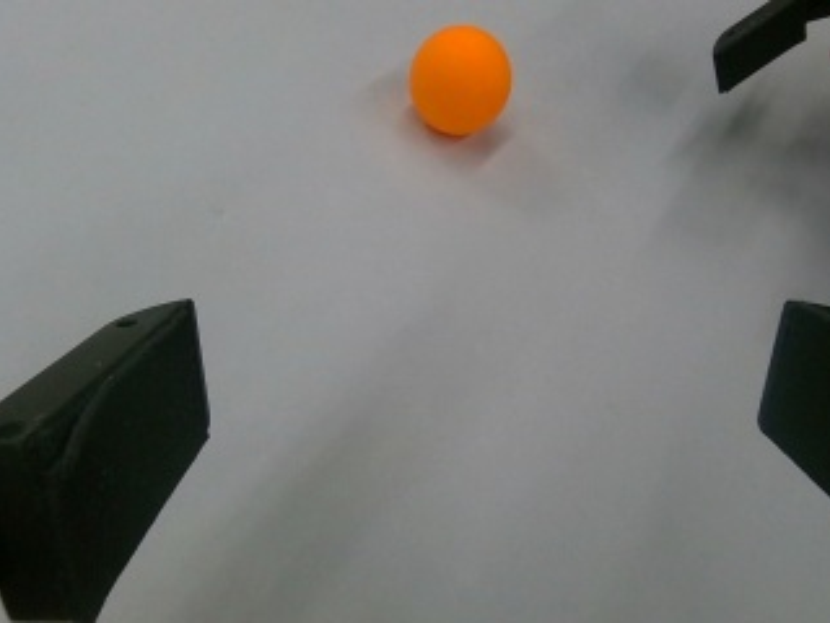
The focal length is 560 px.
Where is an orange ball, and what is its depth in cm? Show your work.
Pixel: (457, 79)
Edges: (411, 81), (509, 81)
Apparent span = 509 − 411 = 98 px
Real span ≈ 3.7 cm
Depth = focal length × real span / apparent span = 560 × 3.7 / 98 = 21.1 cm
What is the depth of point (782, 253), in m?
0.240
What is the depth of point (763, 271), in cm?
23.2
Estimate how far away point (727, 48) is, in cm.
23.0
